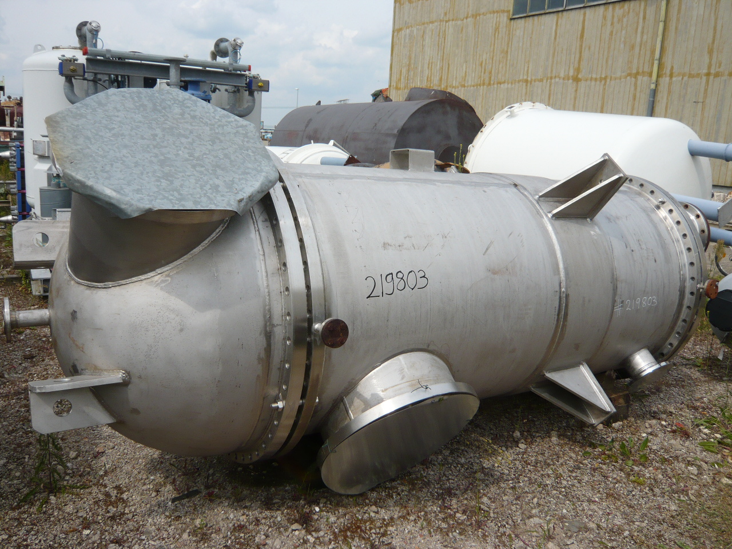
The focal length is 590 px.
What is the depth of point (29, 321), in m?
2.130
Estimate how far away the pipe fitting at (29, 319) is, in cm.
220.4
